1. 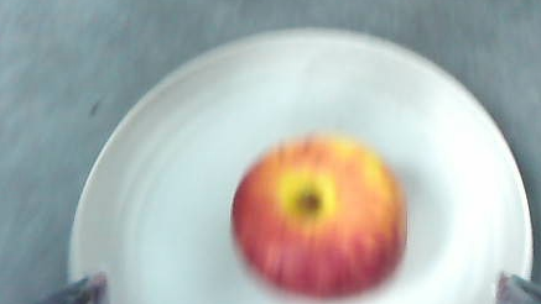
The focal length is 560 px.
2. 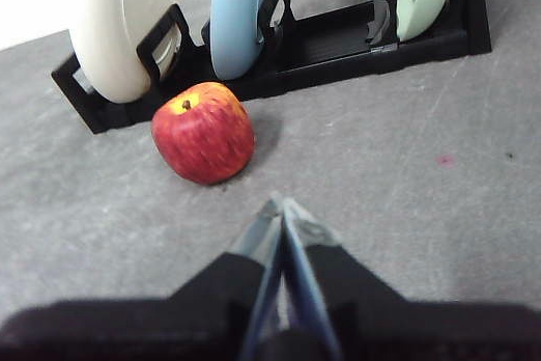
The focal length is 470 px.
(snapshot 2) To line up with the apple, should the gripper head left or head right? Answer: left
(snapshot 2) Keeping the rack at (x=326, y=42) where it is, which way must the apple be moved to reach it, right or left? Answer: right
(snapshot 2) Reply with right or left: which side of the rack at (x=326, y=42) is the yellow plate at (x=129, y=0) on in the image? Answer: left
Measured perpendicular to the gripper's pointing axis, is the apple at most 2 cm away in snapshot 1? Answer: yes
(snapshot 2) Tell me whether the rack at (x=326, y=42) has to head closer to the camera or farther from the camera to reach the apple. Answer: closer
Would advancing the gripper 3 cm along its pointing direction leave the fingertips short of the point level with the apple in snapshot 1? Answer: yes
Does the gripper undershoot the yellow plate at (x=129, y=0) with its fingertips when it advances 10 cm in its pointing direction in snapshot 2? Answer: yes
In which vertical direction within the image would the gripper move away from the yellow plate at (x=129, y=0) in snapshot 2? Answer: down
